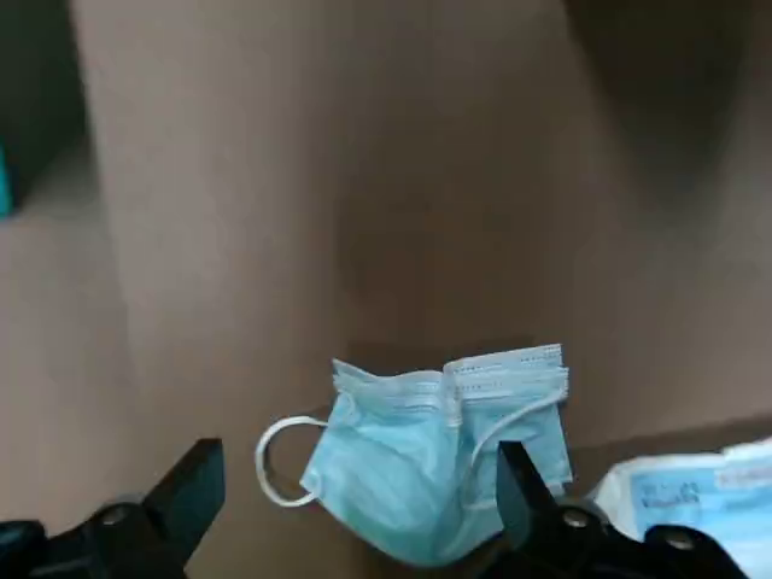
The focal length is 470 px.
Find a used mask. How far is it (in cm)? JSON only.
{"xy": [401, 467], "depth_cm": 23.3}
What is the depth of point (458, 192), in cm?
21.6
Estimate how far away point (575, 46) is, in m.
0.199
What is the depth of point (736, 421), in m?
0.246
